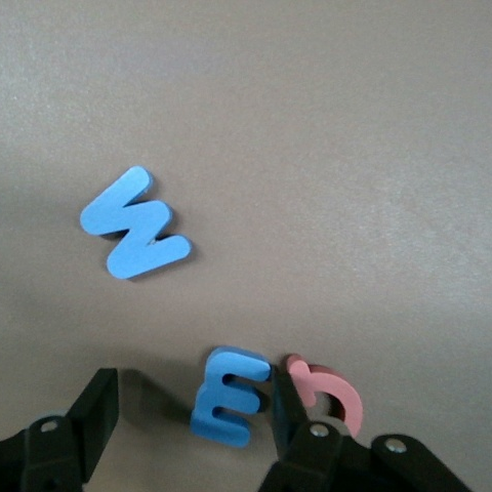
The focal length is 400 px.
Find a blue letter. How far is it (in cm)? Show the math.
Location: (218, 395)
Edge pixels: (216, 440), (244, 351)
Size in the image = √((244 - 216)² + (440 - 351)²) = 93 px
True size ≈ 3.7 cm
Depth = focal length × true size / size in the image = 400 × 3.7 / 93 = 15.9 cm
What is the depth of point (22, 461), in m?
0.104
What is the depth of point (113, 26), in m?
0.150
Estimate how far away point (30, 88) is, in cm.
15.2
